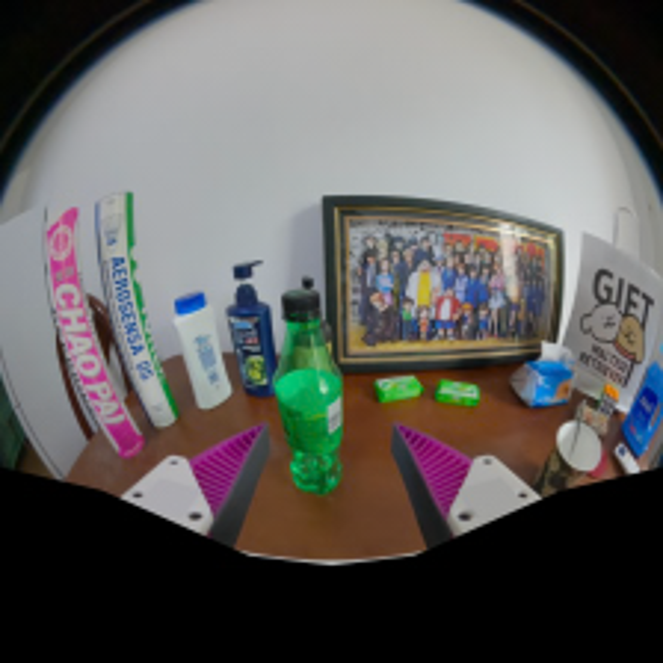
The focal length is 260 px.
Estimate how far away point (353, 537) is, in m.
0.219
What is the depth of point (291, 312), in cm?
20.1
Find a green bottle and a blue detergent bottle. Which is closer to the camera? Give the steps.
Green bottle: pixel (306, 380), depth ≈ 21.3 cm
Blue detergent bottle: pixel (250, 321), depth ≈ 40.1 cm
Compare the depths: 21.3 < 40.1
Closer: green bottle
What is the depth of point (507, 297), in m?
0.484
